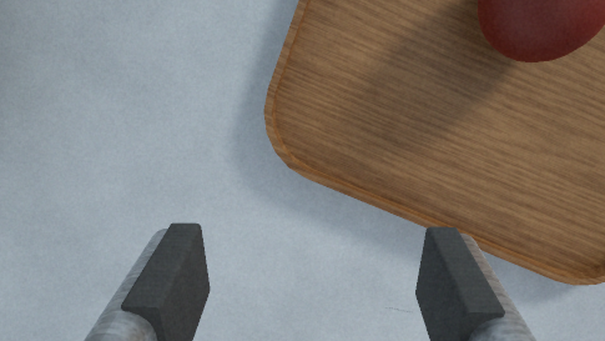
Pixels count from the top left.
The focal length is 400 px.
Only counting the approach direction, the ball at <545, 9> is forward of the fingertip plane by 1.8 inches.
Aiming the tool tip at the ball at <545, 9> without moving forward requires 2.6 inches to the right and 2.1 inches up.
To be in line with the tray at <458, 119>, the fingertips should slide 2.3 inches to the right.
Depth-wise, along the approach, the tray at <458, 119> lies in front of the fingers by 3.0 inches.
The side of the gripper that the spot at <195, 216> is on is the left.
The sideways correction needed to align the end effector with the spot at <530, 180> is 3.5 inches to the right.
The image puts the spot at <195, 216> at a depth of 7.3 inches.
